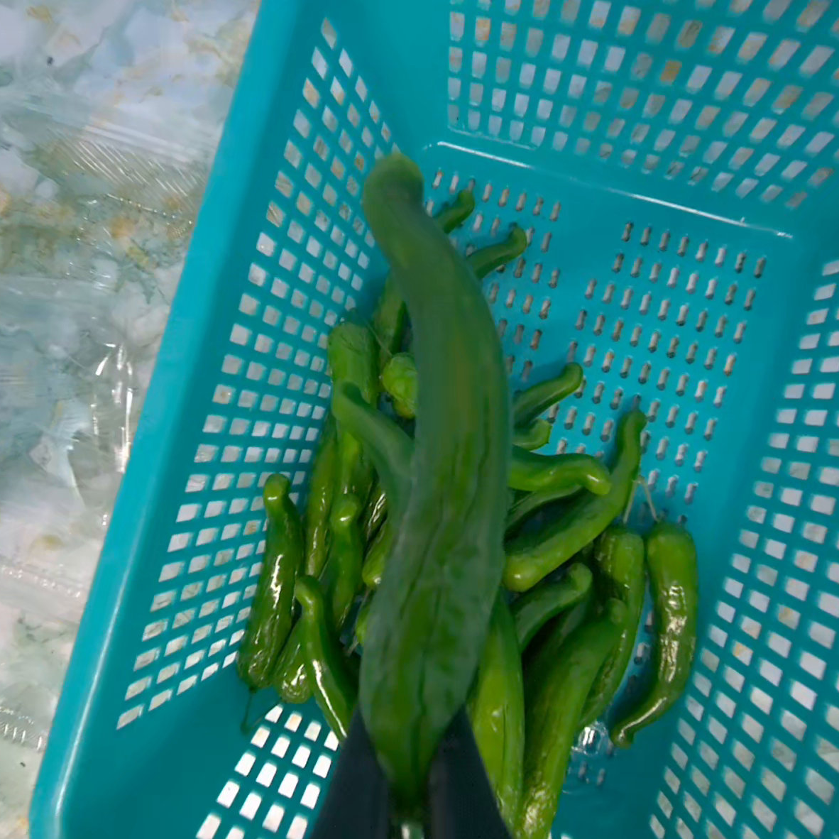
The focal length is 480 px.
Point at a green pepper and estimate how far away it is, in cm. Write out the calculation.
Position in the image: (669, 548)
Edges: (647, 724), (682, 527)
Size in pixels = √((682 − 647)² + (724 − 527)²) = 200 px
Actual size ≈ 8.5 cm
Depth = focal length × actual size ÷ size in pixels = 480 × 8.5 ÷ 200 = 20.4 cm
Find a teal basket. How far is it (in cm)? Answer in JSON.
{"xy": [764, 172], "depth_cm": 20.2}
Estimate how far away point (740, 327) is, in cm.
22.8
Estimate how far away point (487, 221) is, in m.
0.24
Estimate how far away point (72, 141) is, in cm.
27.2
